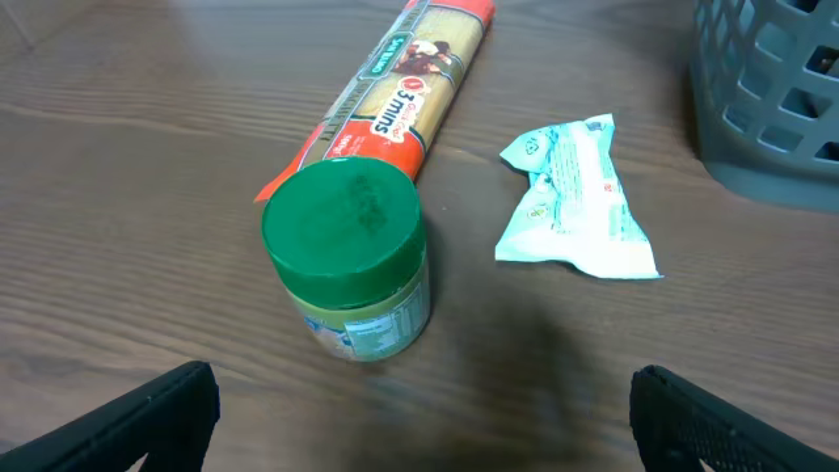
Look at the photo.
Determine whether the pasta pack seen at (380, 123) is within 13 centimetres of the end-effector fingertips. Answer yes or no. No
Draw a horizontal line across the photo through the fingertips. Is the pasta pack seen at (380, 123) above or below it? The pasta pack seen at (380, 123) appears above the fingertips in the photo.
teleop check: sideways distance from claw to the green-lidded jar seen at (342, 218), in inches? 1.2 inches left or so.
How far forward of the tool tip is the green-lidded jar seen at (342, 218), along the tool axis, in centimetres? 8.6 centimetres along the approach axis.
